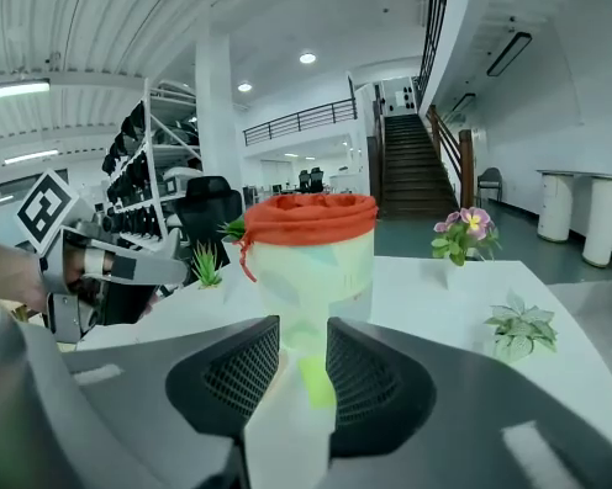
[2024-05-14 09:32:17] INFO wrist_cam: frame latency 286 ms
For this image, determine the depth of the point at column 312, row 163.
~528.1 centimetres
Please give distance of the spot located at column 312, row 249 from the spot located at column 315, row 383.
~15.7 centimetres
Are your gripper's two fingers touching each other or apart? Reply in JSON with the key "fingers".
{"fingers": "apart"}
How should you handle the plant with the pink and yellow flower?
Hold it gently by its base and keep your fingers off the petals and stem.
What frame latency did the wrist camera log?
286 ms
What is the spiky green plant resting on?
The spiky green plant is on the white table.
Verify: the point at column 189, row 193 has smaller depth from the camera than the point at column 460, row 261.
nope
